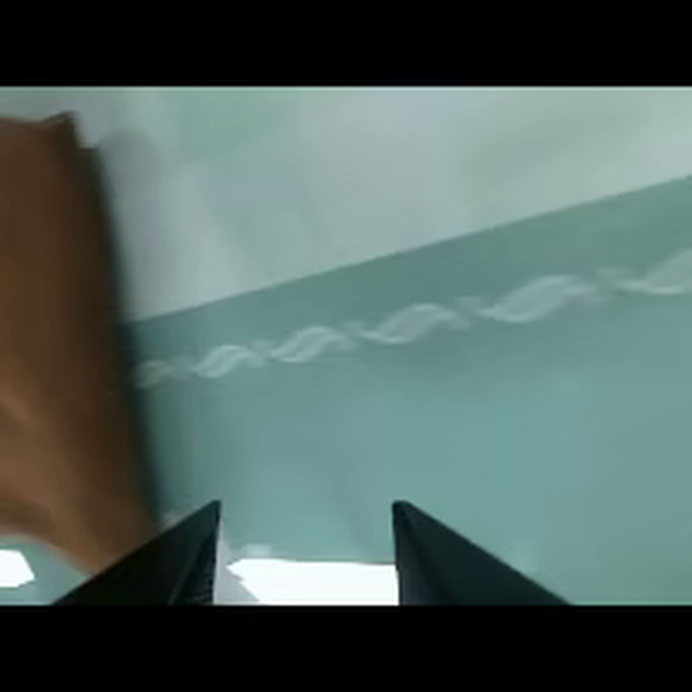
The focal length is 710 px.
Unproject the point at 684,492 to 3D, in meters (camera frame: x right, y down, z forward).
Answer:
(0.094, 0.026, 0.174)

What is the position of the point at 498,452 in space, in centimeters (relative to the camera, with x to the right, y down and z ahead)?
(5.5, 1.9, 19.8)

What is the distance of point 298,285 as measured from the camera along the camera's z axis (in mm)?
213

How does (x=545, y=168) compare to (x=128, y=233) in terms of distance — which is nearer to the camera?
(x=545, y=168)

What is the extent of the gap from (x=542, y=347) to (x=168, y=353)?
0.131m

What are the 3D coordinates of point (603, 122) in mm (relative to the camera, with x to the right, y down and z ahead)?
(67, -58, 158)

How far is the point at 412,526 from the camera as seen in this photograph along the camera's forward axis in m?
0.175

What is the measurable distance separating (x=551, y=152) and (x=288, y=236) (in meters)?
0.076

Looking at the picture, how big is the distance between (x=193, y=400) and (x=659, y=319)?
6.07 inches

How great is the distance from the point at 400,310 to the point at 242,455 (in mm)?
87

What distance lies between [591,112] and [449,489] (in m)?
0.108

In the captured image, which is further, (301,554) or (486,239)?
(301,554)

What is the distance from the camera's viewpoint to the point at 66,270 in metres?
0.246

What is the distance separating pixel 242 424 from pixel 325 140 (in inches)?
3.99

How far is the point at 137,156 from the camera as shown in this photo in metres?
0.227

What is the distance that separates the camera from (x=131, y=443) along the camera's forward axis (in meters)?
0.277

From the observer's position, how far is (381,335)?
20.4cm

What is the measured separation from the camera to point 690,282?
159mm

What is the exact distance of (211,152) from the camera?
8.35 inches

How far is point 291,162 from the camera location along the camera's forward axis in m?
0.200

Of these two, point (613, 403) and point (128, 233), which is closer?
point (613, 403)
